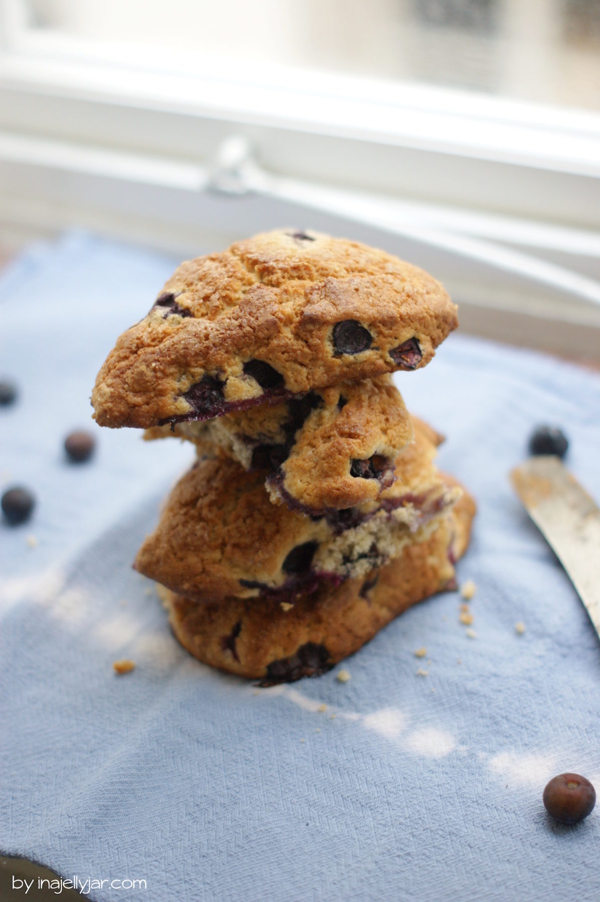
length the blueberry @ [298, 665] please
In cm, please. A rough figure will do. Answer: I'd put the blueberry @ [298, 665] at 2cm.
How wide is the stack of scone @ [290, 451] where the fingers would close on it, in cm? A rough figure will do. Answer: The stack of scone @ [290, 451]: about 11cm.
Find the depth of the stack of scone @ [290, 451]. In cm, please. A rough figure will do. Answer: About 29cm from the camera.
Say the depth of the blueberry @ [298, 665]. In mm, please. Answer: Approximately 323mm.
